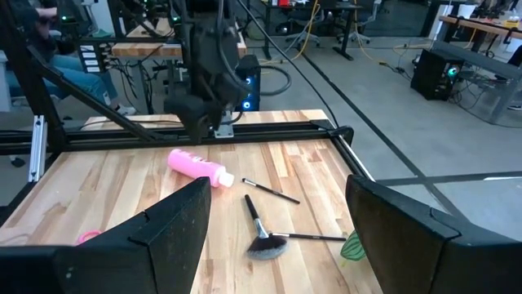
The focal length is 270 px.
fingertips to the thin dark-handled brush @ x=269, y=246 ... 381 mm
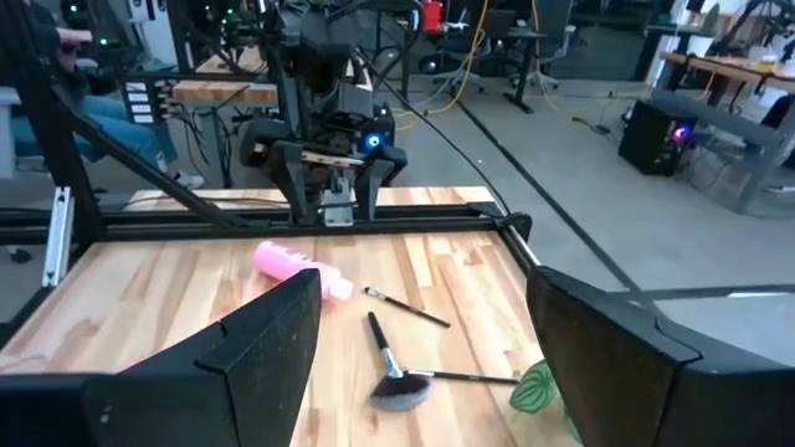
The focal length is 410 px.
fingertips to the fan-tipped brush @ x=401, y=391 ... 396 mm
